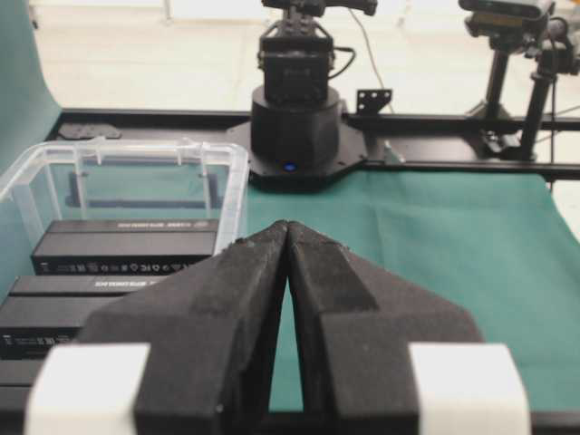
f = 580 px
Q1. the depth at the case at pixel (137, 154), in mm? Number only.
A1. 519

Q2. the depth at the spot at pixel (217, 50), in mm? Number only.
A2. 2930

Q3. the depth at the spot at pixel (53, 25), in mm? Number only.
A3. 3203

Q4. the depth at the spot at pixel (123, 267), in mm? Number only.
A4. 456

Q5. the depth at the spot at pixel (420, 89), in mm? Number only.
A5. 2417

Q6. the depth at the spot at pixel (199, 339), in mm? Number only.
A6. 80

